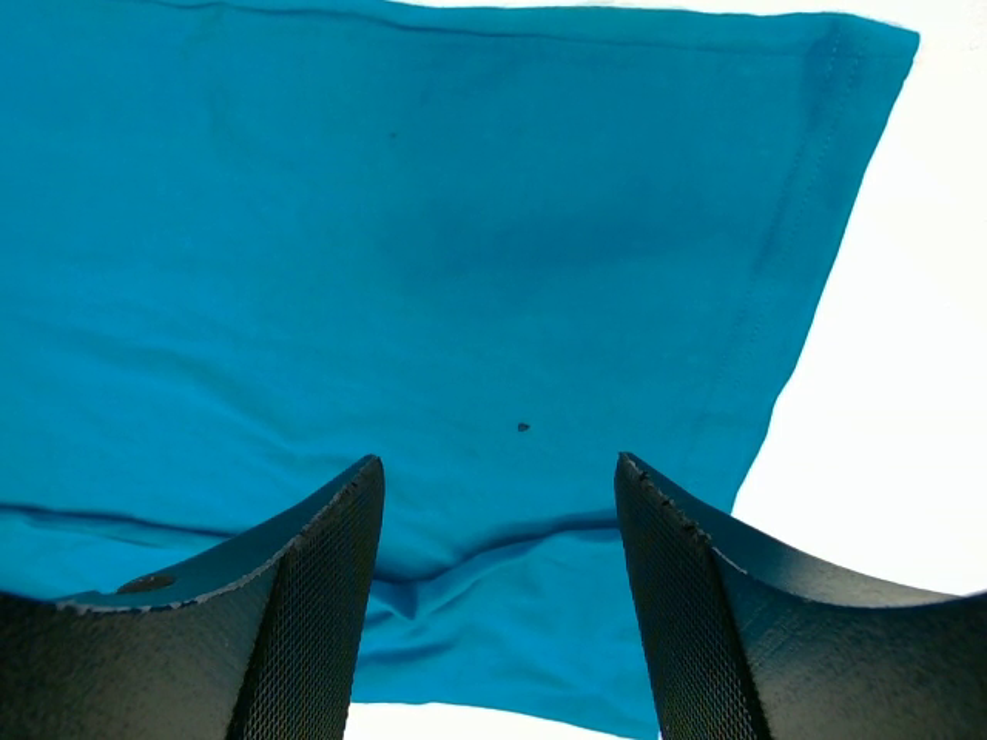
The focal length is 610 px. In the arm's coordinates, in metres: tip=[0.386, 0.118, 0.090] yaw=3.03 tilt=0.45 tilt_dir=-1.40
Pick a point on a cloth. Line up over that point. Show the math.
Cloth: at (495, 250)
Going straight down, the gripper lands at: (531, 338)
Offset right in the image ≈ -0.013 m
Offset up in the image ≈ 0.031 m
Image right, in the arm's axes = (cos(yaw), sin(yaw)) = (cos(3.03), sin(3.03)) = (-0.994, 0.111)
Image up, in the arm's axes = (-sin(yaw), cos(yaw)) = (-0.111, -0.994)
Move = offset right × image right + offset up × image up = -0.013 × (-0.994, 0.111) + 0.031 × (-0.111, -0.994) = (0.009, -0.032) m
New position = tip + move = (0.386, 0.118) + (0.009, -0.032) = (0.395, 0.086) m
Distance to move = √(0.009² + (-0.032)²) = 0.033 m
Lined up before the move (within 0.02 m)? 0.033 ≥ 0.02, so no
